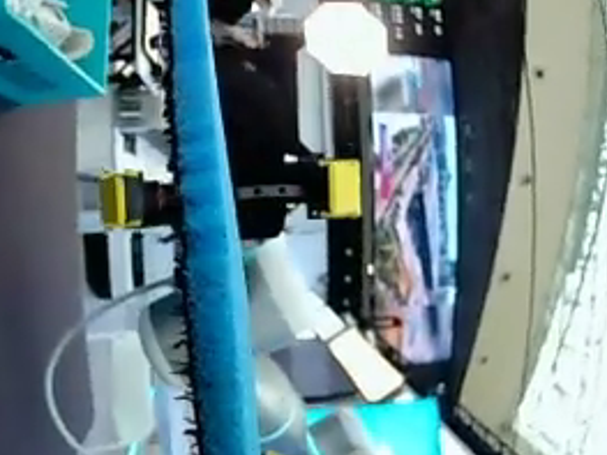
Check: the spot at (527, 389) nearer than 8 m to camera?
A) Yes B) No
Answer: A
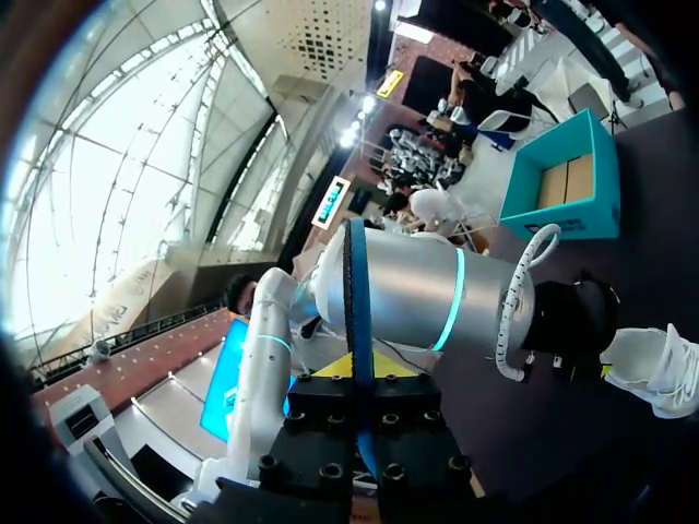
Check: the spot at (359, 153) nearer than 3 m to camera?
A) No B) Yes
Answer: A
